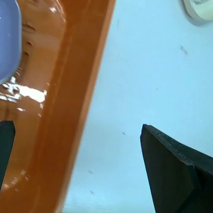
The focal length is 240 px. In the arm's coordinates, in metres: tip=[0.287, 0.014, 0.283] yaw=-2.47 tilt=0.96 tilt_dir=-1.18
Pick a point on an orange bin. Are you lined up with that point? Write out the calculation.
Orange bin: pixel (73, 75)
Going straight down, the gripper lands at: (23, 114)
Error right in the image ≈ 0.053 m
Error up in the image ≈ 0.056 m
Image right, in the arm's axes = (cos(yaw), sin(yaw)) = (cos(-2.47), sin(-2.47)) = (-0.783, -0.622)
Image up, in the arm's axes = (-sin(yaw), cos(yaw)) = (0.622, -0.783)
Move = error right × image right + error up × image up = 0.053 × (-0.783, -0.622) + 0.056 × (0.622, -0.783) = (-0.007, -0.077) m
New position = tip + move = (0.287, 0.014) + (-0.007, -0.077) = (0.280, -0.063) m
Distance to move = √((-0.007)² + (-0.077)²) = 0.077 m
Lined up (within 0.02 m)? 0.077 ≥ 0.02, so no
